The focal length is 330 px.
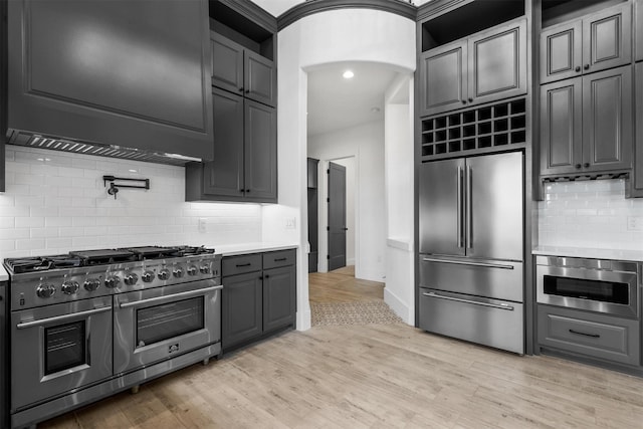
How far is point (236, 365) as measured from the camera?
8.74 feet

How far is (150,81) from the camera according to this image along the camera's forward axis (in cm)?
238

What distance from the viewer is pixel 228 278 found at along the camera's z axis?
281cm

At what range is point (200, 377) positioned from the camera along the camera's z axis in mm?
2463

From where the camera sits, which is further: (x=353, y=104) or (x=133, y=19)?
(x=353, y=104)

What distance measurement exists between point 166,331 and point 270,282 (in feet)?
3.40

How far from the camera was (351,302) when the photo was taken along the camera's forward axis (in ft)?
14.8

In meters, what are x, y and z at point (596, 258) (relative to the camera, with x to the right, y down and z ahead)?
(2.18, 0.35, 2.59)

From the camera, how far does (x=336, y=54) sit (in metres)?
3.31

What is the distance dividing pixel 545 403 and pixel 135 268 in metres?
2.83

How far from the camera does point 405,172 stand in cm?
444

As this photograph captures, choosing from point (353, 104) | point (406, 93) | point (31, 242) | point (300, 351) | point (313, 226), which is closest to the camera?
point (31, 242)

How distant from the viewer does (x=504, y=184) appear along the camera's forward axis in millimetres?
2928

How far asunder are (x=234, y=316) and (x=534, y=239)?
111 inches

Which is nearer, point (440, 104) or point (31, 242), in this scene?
point (31, 242)

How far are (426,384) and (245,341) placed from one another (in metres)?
1.58

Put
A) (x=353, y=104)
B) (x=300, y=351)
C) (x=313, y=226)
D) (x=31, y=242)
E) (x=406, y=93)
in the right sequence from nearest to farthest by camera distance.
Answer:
1. (x=31, y=242)
2. (x=300, y=351)
3. (x=406, y=93)
4. (x=353, y=104)
5. (x=313, y=226)

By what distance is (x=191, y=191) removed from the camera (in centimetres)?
303

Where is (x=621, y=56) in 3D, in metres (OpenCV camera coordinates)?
(2.45, -1.29, 2.67)

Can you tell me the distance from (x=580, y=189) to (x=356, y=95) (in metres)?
2.99

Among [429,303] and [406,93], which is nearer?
[429,303]

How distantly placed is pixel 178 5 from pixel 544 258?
3.64 metres

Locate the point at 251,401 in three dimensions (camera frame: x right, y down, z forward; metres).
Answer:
(-0.46, 1.23, 2.15)
